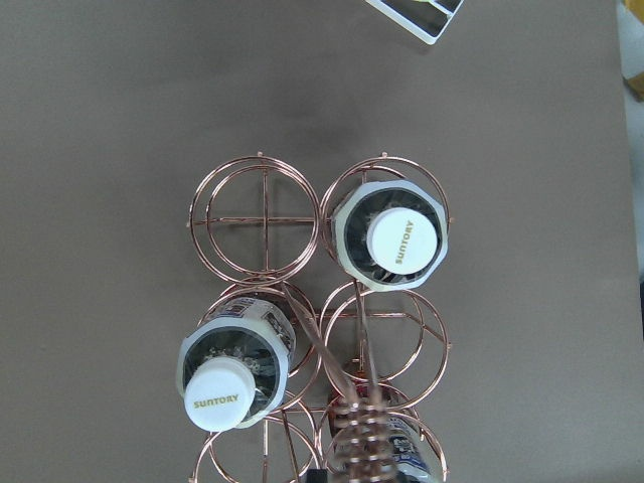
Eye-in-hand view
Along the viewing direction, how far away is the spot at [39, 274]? The depth is 42.2 cm.
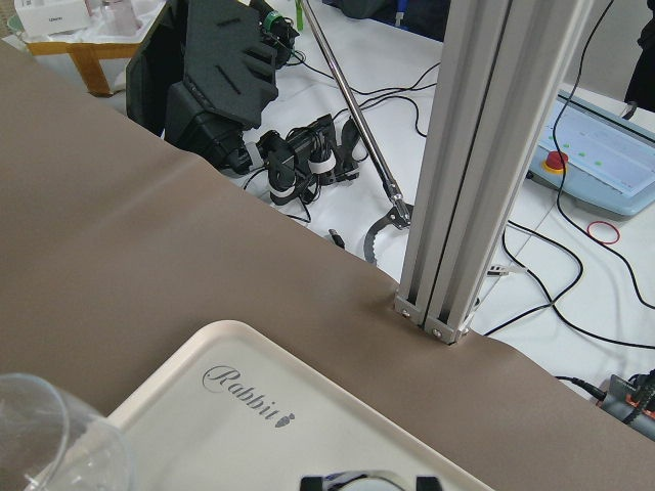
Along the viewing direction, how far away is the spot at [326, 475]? The depth is 35.5 cm.
